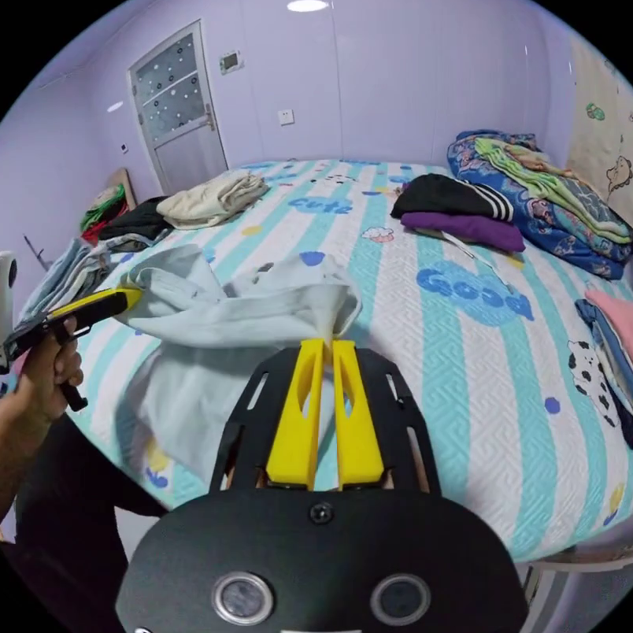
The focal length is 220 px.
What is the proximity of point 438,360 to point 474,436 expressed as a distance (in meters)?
0.115

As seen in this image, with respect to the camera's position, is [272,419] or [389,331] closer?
[272,419]

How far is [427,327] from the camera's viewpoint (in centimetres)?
32.0

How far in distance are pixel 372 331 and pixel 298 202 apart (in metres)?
0.603

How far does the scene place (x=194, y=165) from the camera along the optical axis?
61.59 inches

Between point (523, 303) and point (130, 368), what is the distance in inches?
31.49

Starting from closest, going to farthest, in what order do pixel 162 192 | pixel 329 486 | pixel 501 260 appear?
1. pixel 329 486
2. pixel 501 260
3. pixel 162 192

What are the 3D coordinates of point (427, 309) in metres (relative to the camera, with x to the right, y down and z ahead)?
(0.185, -0.016, 0.345)

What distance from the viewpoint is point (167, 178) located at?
1686 mm

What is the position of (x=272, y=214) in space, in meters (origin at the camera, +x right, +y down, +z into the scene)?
(-0.142, -0.331, 0.679)

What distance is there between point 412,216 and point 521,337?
1.226ft

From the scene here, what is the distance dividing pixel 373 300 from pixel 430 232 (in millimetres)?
291

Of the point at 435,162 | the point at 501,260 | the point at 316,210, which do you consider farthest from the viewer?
the point at 435,162

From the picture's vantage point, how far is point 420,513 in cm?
3.6

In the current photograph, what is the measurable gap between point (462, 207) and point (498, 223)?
4.56 inches

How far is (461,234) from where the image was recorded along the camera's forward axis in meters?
0.466

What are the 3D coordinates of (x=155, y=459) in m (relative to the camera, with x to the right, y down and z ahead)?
(-0.227, 0.186, 0.216)

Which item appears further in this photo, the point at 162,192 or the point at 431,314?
the point at 162,192

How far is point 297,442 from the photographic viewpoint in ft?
0.207

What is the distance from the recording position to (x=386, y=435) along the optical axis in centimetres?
6.4

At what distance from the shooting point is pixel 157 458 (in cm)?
21.7

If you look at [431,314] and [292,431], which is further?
[431,314]

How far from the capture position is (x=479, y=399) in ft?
0.764
